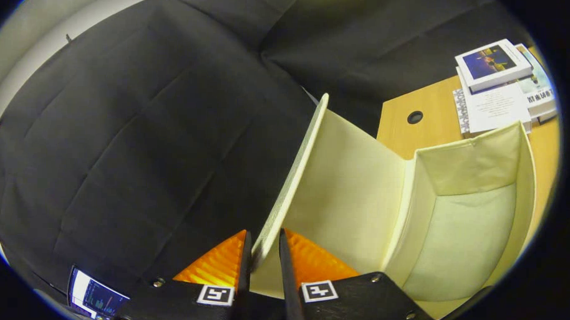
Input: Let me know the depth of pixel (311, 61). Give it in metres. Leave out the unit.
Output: 0.763
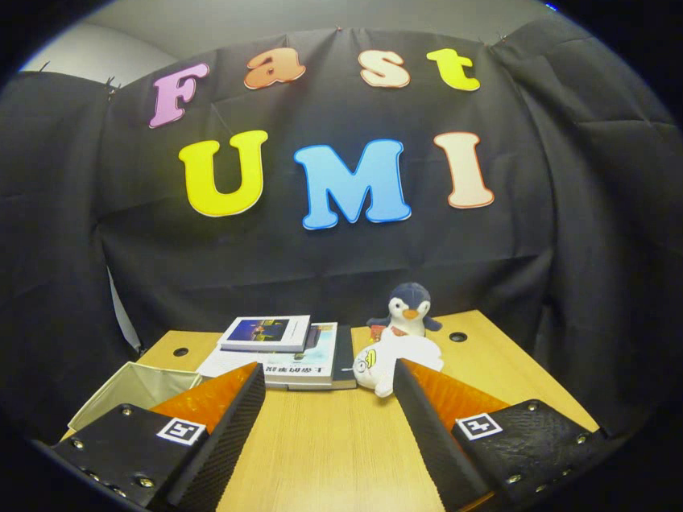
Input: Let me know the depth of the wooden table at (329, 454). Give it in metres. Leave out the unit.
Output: 0.341
